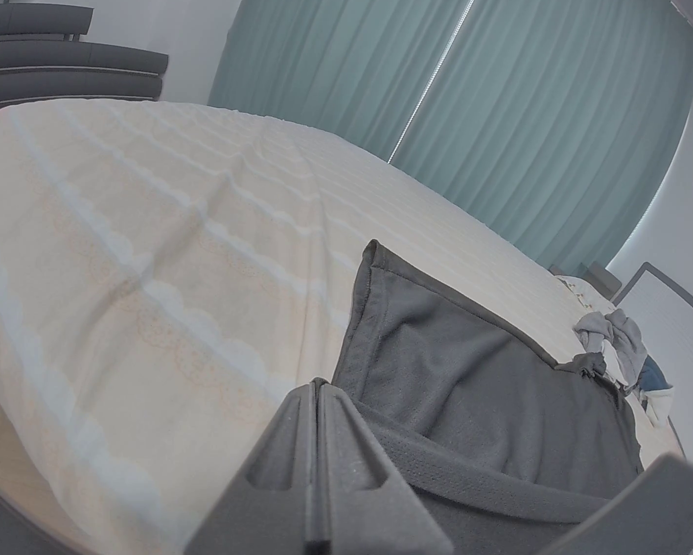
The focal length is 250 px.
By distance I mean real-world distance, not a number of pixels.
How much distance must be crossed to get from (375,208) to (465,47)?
1.54 metres

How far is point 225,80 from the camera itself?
156.5cm

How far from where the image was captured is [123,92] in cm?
101.9

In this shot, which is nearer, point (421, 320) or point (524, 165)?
point (421, 320)

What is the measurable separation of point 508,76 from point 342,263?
172.8cm

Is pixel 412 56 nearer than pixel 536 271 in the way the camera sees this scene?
No

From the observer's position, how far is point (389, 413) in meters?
0.13

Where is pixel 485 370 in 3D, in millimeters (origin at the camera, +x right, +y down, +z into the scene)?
(122, 81, 205)

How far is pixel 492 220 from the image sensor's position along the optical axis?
4.990 feet

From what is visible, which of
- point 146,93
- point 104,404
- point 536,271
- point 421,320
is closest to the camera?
point 104,404

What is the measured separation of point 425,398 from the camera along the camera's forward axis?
0.15m

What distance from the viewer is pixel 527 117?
1175 mm

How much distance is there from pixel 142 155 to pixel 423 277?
35.0 cm

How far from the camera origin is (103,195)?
0.462ft

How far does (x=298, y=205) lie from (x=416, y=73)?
1571mm

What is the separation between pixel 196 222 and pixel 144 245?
0.05 m

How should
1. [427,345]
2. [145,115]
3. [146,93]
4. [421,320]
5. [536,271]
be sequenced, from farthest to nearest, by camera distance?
[146,93] → [536,271] → [145,115] → [421,320] → [427,345]

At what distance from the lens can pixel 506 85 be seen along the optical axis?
1.13 meters

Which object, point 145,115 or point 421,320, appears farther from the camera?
point 145,115

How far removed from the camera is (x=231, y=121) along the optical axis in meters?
0.49

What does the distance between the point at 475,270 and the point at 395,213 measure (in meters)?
0.18

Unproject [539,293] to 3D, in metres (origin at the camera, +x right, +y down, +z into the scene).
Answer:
(0.539, 0.051, 0.624)

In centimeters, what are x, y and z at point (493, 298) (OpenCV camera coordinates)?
(23.7, 3.5, 38.4)
